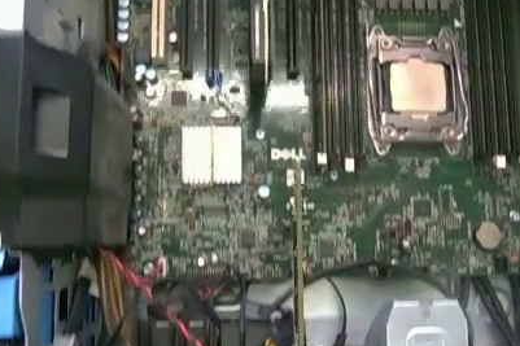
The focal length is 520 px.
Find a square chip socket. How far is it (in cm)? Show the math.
Location: (418, 90)
Opposite edges: (416, 37), (419, 142)
Span in the image = √((419 - 416)² + (142 - 37)²) = 105 px
Actual span ≈ 8.4 cm
Distance from the camera = focal length × actual span / span in the image = 520 × 8.4 / 105 = 41.6 cm
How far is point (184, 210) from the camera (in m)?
0.381
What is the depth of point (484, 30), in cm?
40.9
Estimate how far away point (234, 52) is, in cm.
39.7
